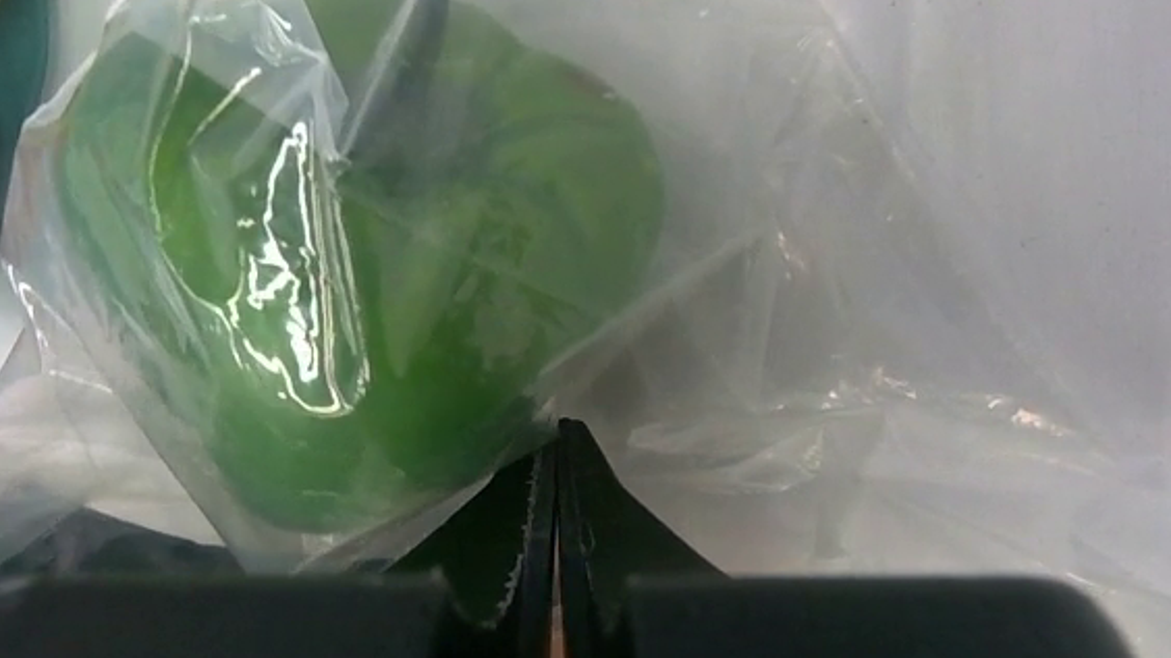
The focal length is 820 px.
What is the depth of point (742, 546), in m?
0.150
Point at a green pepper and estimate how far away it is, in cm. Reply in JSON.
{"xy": [356, 316], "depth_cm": 10.6}
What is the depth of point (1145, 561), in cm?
11.8
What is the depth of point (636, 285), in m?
0.136
